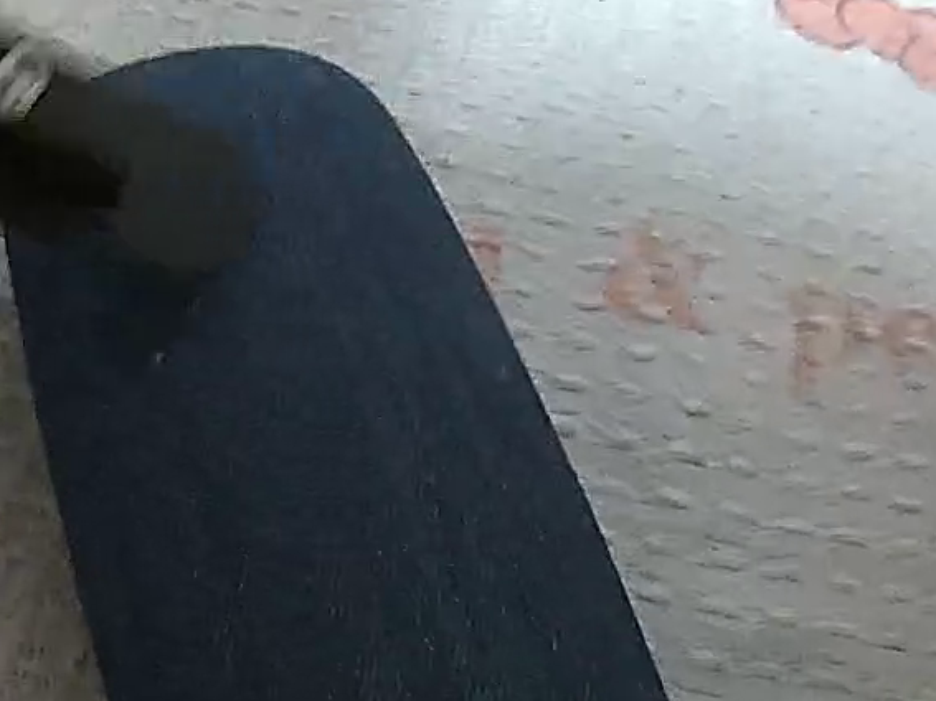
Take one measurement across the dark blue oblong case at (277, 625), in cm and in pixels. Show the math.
Real span ≈ 7.2 cm
Edge pixels: (104, 690), (591, 509)
Span in the image = √((591 − 104)² + (690 − 509)²) = 520 px
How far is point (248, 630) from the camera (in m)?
0.128
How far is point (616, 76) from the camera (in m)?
0.191
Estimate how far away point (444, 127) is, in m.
0.187
